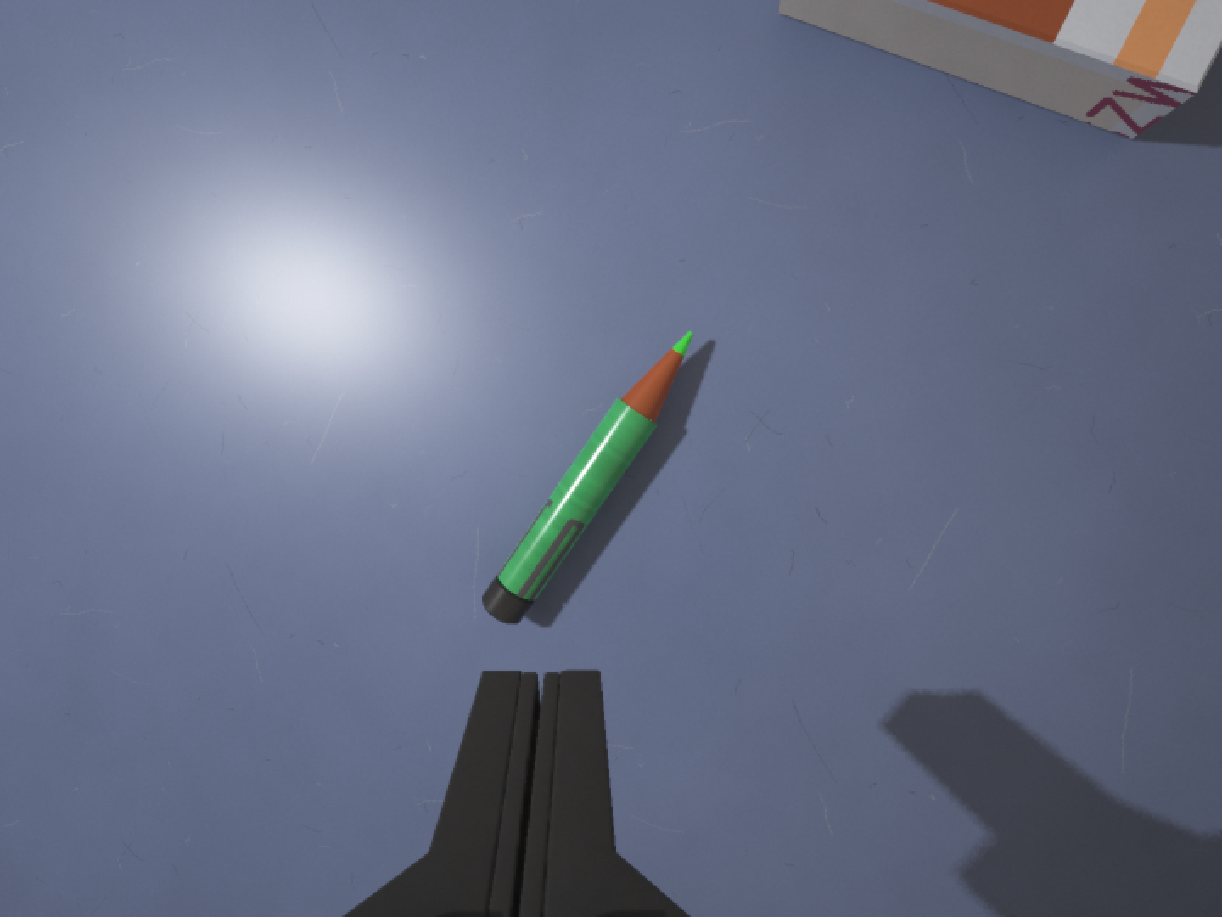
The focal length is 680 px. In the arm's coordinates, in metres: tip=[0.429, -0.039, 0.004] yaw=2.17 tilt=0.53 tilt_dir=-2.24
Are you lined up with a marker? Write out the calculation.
Marker: pixel (581, 491)
Where the gripper would land: (625, 574)
Gap right in the image ≈ -0.009 m
Gap up in the image ≈ 0.023 m
Image right, in the arm's axes = (cos(yaw), sin(yaw)) = (cos(2.17), sin(2.17)) = (-0.564, 0.826)
Image up, in the arm's axes = (-sin(yaw), cos(yaw)) = (-0.826, -0.564)
Move = gap right × image right + gap up × image up = -0.009 × (-0.564, 0.826) + 0.023 × (-0.826, -0.564) = (-0.014, -0.020) m
New position = tip + move = (0.429, -0.039) + (-0.014, -0.020) = (0.415, -0.059) m
Distance to move = √((-0.014)² + (-0.020)²) = 0.024 m
Lined up (within 0.02 m)? 0.024 ≥ 0.02, so no
